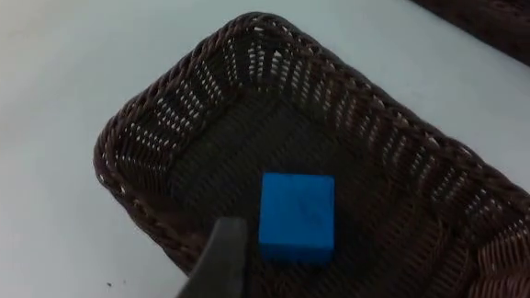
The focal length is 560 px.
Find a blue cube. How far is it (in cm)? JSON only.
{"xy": [296, 229], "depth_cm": 37.1}
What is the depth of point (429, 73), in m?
0.496
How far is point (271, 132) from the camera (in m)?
0.462
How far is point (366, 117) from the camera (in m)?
0.428
